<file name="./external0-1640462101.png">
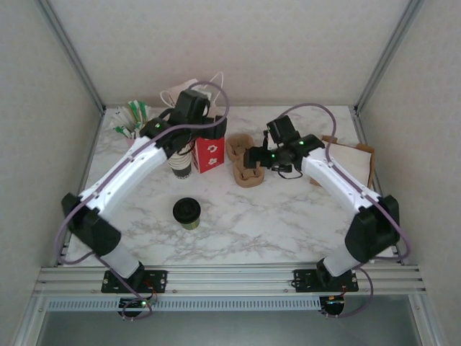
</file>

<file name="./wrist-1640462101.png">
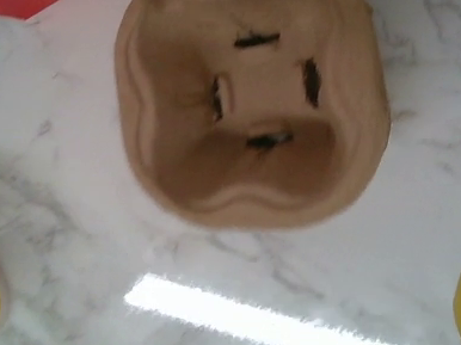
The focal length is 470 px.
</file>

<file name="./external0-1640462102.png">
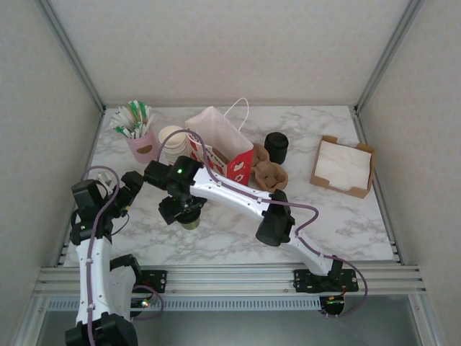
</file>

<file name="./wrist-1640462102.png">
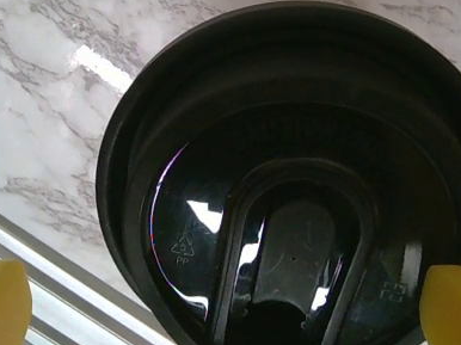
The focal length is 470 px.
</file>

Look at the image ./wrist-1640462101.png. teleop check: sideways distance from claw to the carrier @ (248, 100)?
0.9 cm right
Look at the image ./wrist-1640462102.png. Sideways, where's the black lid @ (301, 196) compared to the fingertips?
1.4 cm right
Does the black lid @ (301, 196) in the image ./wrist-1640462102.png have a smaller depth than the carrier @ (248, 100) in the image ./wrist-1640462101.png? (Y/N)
Y
